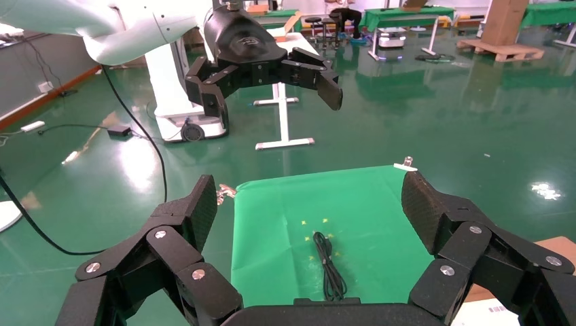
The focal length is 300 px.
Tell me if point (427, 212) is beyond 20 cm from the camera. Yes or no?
No
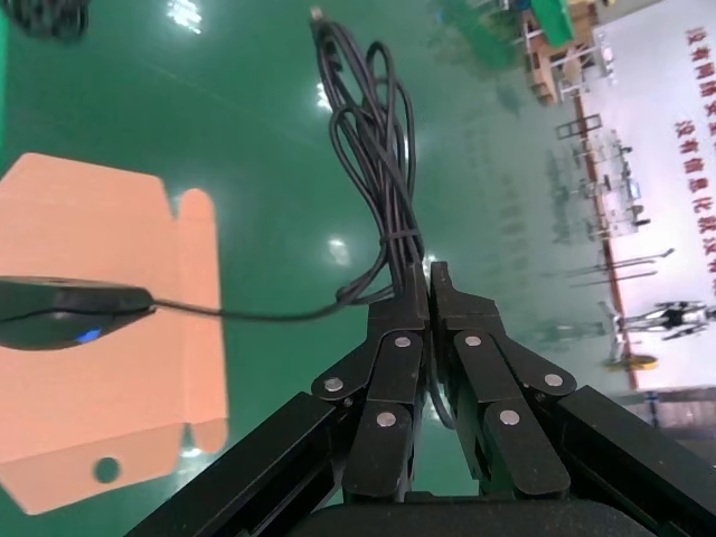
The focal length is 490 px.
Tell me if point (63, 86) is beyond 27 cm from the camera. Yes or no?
Yes
